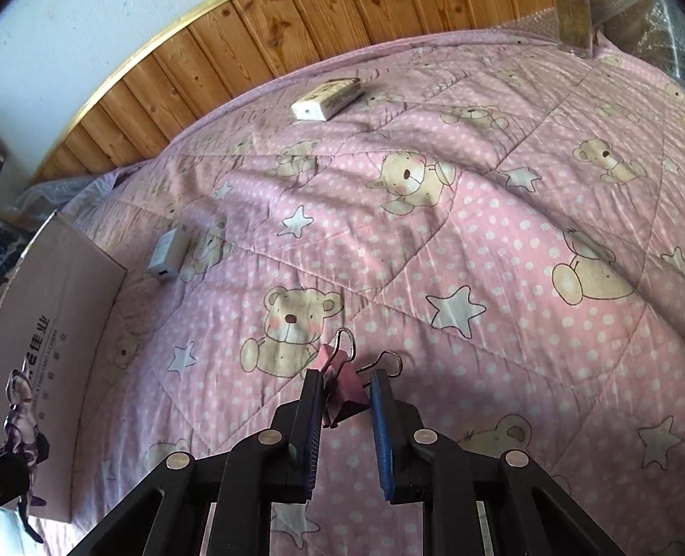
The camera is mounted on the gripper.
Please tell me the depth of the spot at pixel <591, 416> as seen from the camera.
Looks like 87 millimetres.
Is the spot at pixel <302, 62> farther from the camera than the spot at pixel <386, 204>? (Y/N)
Y
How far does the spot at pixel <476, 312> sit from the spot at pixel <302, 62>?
Around 520 millimetres, point to point.
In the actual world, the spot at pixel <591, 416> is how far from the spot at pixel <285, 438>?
roughly 125 millimetres
